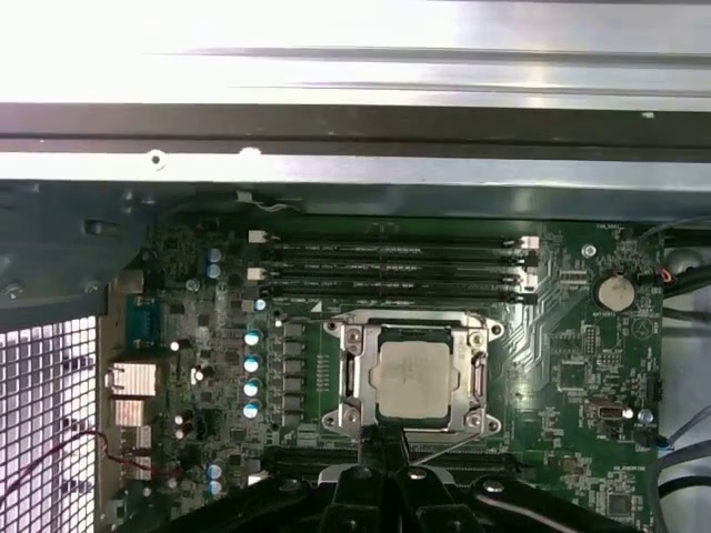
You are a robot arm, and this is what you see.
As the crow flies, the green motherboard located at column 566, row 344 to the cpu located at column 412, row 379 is 9.1 centimeters.
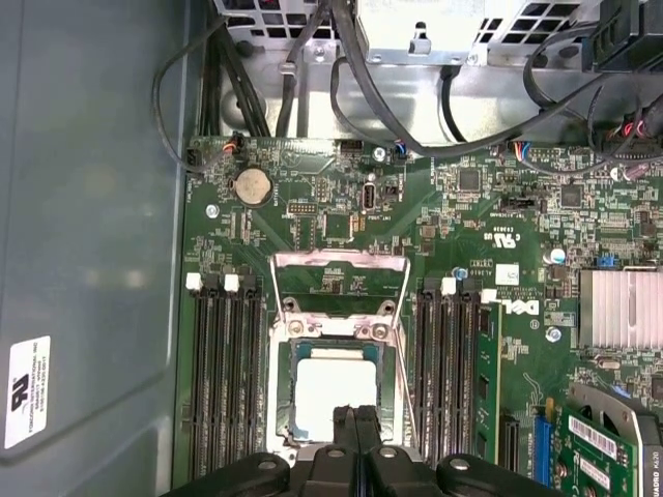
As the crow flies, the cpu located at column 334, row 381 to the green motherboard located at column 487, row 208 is 12.9 centimeters.
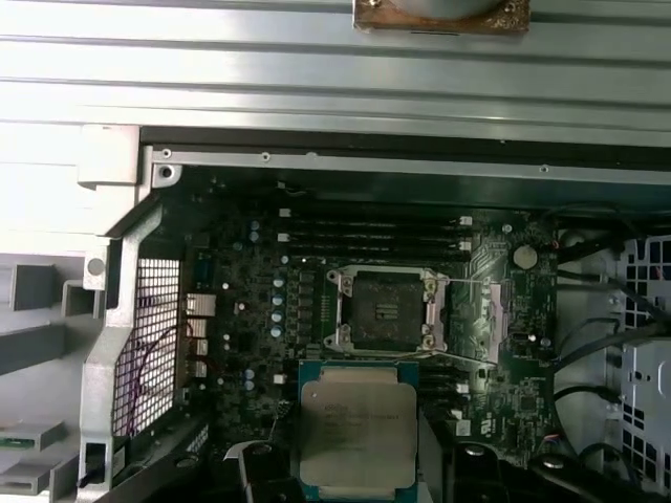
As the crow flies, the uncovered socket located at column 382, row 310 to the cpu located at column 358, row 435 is 20.2 centimeters.
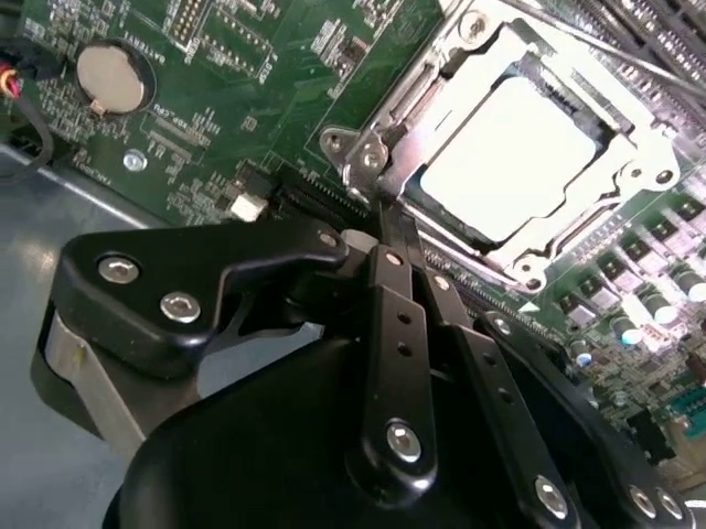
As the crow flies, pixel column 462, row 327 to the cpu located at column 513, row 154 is 6.3 centimeters.
